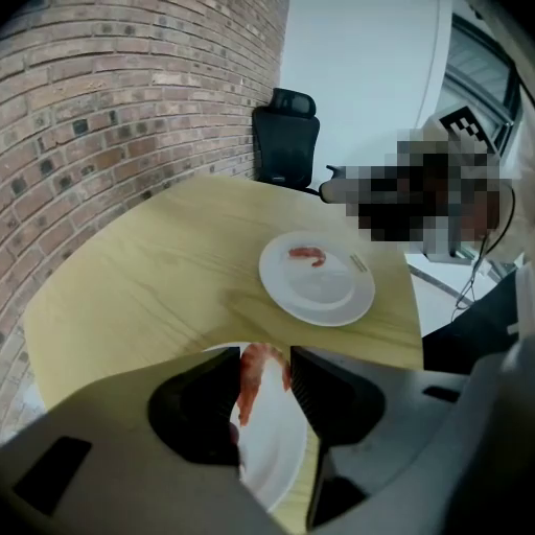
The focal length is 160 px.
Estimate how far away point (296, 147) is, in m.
0.942
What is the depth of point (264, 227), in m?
0.272
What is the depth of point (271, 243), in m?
0.226
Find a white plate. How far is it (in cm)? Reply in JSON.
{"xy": [331, 294], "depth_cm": 18.4}
